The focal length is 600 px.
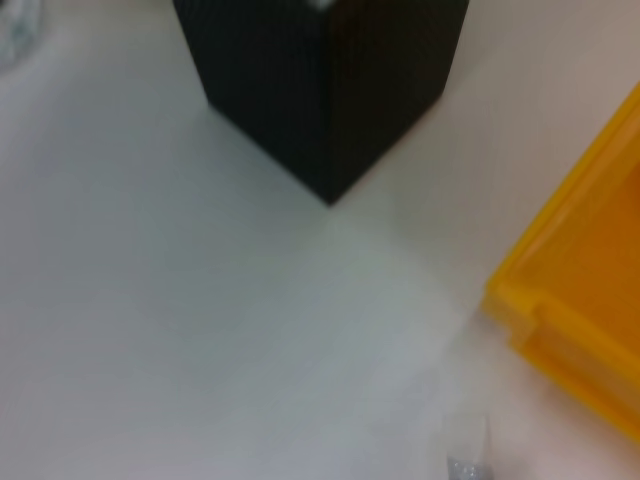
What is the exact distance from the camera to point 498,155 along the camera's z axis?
25.0cm

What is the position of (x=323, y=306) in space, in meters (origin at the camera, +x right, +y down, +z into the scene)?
(-0.001, 0.025, 0.231)

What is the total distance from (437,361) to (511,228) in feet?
0.200

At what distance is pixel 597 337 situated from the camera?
0.542 ft

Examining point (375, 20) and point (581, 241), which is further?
point (581, 241)

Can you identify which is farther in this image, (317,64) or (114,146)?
(114,146)

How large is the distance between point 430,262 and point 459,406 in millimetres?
54

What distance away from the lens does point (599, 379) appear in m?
0.179

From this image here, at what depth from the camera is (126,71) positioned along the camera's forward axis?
0.880ft

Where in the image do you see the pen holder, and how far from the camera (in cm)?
(321, 81), 16.5 cm

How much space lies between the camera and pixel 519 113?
25.6cm

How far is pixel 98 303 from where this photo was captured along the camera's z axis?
9.21 inches

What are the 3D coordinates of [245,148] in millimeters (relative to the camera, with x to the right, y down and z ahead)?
(-34, -39, 254)

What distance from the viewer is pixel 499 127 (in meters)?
0.254

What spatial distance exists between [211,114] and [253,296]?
8.3 centimetres

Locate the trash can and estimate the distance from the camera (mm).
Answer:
(580, 329), 166 mm

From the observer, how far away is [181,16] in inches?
7.95

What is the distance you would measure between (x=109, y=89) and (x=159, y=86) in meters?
0.022
